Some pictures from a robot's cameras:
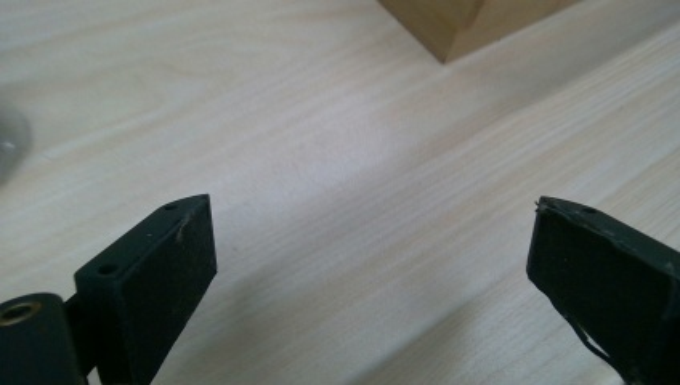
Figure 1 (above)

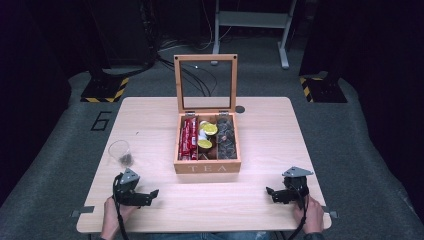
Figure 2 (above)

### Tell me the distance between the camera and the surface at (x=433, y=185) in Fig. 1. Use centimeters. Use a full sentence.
Measured from the camera, the surface at (x=433, y=185) in Fig. 1 is 13.3 cm away.

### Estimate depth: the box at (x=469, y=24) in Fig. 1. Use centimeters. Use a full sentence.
The box at (x=469, y=24) in Fig. 1 sits 14.8 cm from the camera.

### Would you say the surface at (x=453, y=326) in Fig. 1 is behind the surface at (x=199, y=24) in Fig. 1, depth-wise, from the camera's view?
No.

